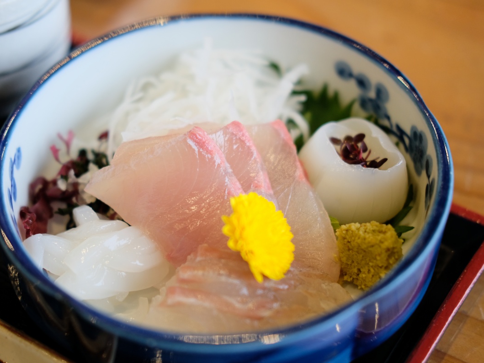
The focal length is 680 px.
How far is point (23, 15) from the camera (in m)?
0.258
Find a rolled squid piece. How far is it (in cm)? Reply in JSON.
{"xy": [356, 179], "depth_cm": 23.7}
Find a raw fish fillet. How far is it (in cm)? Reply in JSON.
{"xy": [239, 296], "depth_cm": 20.1}
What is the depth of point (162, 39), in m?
0.290
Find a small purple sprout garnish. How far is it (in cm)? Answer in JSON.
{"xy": [356, 151], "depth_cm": 24.6}
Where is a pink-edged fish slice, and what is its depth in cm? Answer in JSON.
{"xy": [297, 200], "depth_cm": 23.4}
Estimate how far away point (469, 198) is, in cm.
29.3
